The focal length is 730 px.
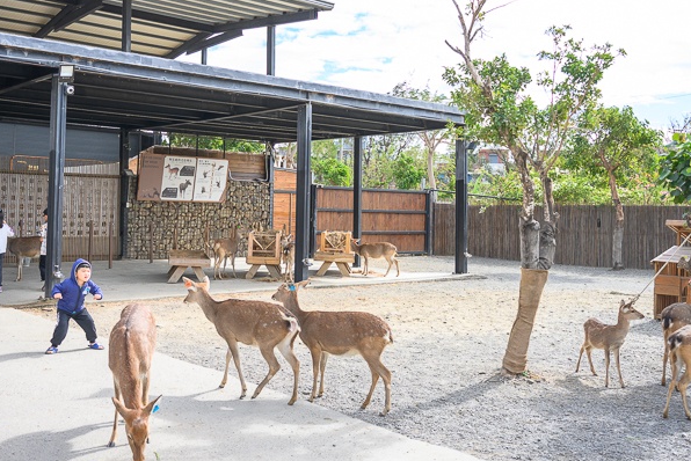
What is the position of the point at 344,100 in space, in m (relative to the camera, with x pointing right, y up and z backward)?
(-0.01, 2.58, -14.22)

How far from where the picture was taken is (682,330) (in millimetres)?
6077

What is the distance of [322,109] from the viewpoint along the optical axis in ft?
52.0

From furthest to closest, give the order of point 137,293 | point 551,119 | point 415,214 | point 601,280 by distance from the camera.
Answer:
1. point 415,214
2. point 601,280
3. point 137,293
4. point 551,119

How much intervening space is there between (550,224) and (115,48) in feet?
45.3

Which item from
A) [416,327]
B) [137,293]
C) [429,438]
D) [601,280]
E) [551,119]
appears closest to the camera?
[429,438]

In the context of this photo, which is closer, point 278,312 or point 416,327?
point 278,312

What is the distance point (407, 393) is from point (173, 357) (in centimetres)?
278

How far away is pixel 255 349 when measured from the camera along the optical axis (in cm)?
867

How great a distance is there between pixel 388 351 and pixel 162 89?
7.63 metres

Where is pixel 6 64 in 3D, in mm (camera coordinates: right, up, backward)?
(-5354, 2629, -11350)

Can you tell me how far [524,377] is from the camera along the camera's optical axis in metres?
7.32

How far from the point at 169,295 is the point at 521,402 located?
25.6 ft

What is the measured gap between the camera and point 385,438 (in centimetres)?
524

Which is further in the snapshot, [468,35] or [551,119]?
[468,35]

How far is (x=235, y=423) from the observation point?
5518 mm

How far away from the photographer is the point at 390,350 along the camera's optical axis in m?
8.51

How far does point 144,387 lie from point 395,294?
917cm

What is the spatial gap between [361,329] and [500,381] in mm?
1899

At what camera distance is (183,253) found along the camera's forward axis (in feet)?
48.7

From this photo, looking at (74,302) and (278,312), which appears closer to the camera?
(278,312)

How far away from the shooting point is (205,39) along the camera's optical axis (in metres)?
16.6

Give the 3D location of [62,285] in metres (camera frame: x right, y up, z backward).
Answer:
(-2.92, -0.56, -7.52)
